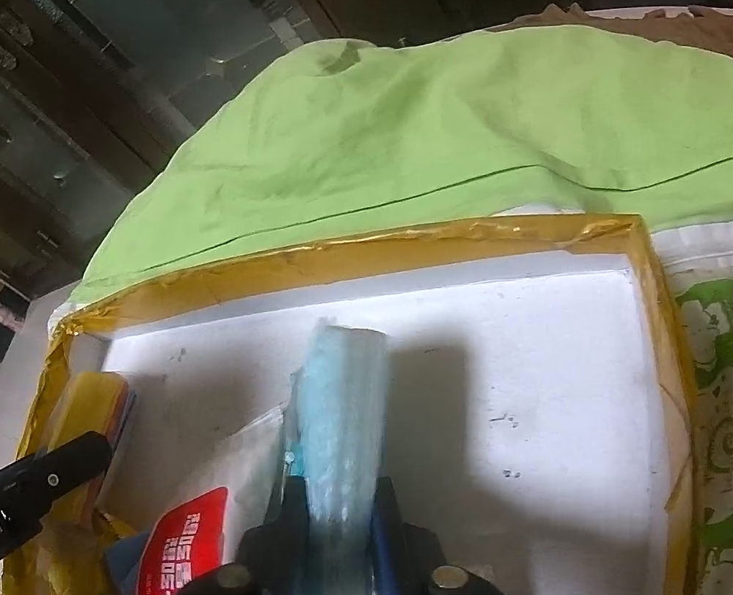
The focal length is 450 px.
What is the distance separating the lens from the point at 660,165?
15.1cm

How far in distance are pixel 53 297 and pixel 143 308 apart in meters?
2.192

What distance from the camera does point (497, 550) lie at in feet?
0.381

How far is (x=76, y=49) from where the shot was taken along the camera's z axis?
797mm

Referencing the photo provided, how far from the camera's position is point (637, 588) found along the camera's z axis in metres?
0.091

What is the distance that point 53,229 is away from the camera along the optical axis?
4.852 feet

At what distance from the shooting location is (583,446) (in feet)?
0.393

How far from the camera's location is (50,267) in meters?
1.735

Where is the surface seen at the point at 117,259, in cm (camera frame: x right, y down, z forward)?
(-16.5, -3.1, 26.9)

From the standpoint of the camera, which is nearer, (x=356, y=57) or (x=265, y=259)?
(x=265, y=259)

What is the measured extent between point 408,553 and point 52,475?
0.146 metres

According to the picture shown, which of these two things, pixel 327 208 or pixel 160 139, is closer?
pixel 327 208

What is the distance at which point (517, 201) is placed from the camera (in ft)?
0.509

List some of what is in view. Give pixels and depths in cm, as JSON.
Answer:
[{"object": "pale blue printed tissue packet", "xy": [344, 408], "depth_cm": 11.0}]

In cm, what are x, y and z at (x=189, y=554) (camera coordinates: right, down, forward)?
(-5.6, 8.0, 11.6)

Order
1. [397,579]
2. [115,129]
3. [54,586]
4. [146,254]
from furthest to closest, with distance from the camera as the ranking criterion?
[115,129], [146,254], [54,586], [397,579]

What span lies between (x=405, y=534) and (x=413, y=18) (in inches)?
32.95

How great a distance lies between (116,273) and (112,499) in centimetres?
14.7
